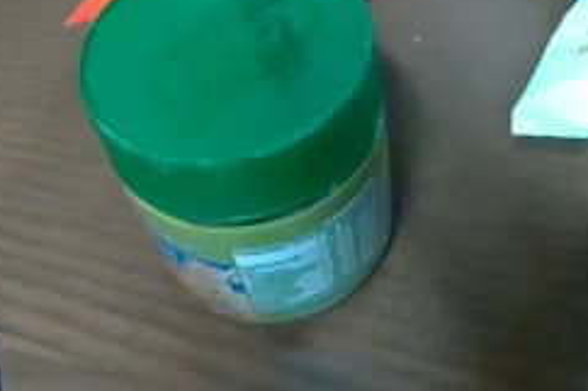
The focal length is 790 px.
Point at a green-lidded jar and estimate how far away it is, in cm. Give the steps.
Pixel: (229, 61)
Opposite edges: (129, 192), (377, 68)
Size in the image = √((377 − 129)² + (192 − 68)²) = 277 px
Real size ≈ 5.9 cm
Depth = focal length × real size / size in the image = 790 × 5.9 / 277 = 16.8 cm
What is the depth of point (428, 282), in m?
0.223
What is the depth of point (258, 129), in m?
0.159
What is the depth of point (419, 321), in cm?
21.7
